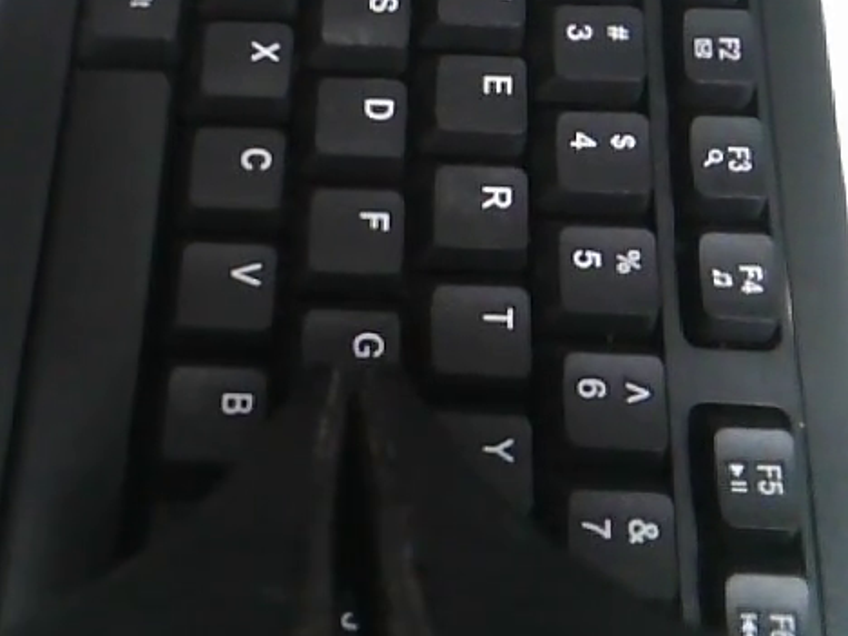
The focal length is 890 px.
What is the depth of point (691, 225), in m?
0.136
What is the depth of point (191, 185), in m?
0.138
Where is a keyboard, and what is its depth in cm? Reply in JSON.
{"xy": [459, 107], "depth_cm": 14.1}
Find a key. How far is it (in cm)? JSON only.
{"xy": [133, 4], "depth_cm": 14.9}
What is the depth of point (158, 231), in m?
0.137
